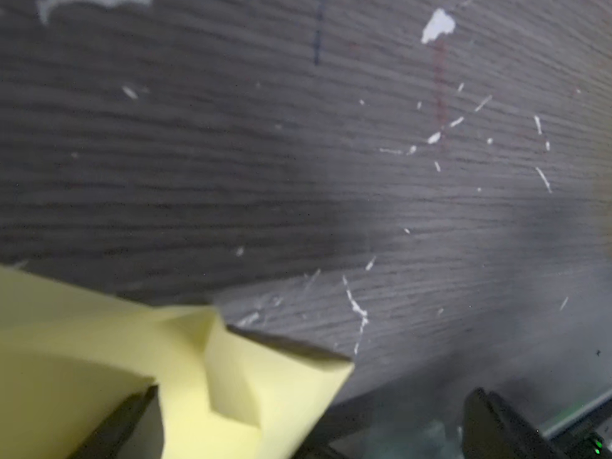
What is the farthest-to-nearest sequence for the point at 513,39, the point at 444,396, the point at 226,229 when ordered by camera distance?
the point at 444,396 → the point at 513,39 → the point at 226,229

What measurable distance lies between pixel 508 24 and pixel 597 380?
0.319 m

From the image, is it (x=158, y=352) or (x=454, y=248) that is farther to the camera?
(x=454, y=248)

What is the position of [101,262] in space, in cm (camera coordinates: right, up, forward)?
(-3.7, -0.5, 7.7)

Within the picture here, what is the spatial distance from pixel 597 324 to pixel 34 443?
0.301 meters

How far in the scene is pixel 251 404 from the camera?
11.3cm

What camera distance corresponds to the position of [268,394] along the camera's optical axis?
11.5 centimetres

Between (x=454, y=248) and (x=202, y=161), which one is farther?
(x=454, y=248)

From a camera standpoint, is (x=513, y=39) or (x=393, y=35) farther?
(x=513, y=39)

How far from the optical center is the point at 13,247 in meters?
0.068

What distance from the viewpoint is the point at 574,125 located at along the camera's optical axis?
152 millimetres

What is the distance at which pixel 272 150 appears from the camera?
0.284 ft

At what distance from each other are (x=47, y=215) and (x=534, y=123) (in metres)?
0.140

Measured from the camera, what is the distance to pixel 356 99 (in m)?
0.093

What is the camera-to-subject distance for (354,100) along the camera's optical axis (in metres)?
0.093

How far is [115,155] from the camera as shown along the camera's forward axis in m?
0.070

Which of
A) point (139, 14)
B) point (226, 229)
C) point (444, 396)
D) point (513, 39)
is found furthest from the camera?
point (444, 396)

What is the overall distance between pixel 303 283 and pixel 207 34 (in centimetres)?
6.2

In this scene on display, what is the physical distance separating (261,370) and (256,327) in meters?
0.012

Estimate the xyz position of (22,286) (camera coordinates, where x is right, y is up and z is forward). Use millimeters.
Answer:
(-48, -9, 71)

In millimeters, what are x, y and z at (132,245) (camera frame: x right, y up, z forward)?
(-32, -2, 79)

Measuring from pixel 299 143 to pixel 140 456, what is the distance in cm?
7.0

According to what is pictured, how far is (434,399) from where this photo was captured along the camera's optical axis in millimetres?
182
